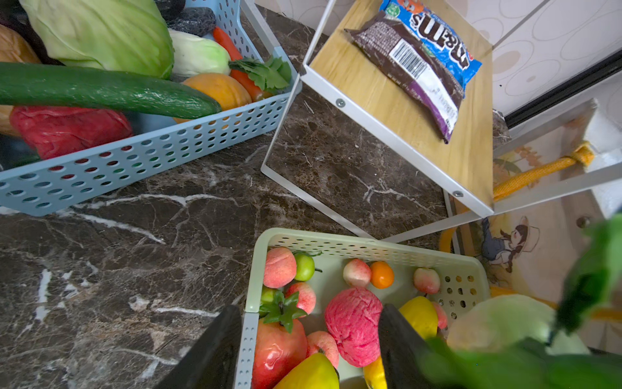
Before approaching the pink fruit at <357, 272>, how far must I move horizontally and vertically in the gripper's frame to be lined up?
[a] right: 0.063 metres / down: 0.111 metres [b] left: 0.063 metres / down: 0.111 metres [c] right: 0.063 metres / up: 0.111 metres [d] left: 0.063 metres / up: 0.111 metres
a
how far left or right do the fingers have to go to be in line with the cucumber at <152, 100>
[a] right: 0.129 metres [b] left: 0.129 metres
b
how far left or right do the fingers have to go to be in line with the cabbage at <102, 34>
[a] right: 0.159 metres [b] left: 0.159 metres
b
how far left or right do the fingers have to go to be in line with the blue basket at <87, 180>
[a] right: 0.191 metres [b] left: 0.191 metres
b
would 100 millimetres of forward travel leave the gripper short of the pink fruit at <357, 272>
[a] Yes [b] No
a
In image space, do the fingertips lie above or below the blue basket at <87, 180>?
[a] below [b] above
a
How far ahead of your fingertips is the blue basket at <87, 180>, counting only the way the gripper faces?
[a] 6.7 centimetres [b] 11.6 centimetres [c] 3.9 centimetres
b
